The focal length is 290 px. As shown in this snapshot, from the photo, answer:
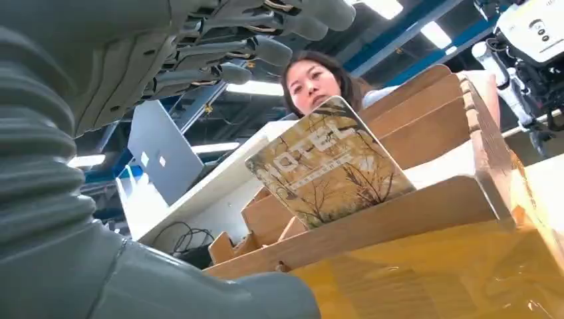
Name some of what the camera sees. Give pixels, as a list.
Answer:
- box [425, 220]

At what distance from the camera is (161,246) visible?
1024mm

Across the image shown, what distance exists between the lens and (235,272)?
0.548 ft
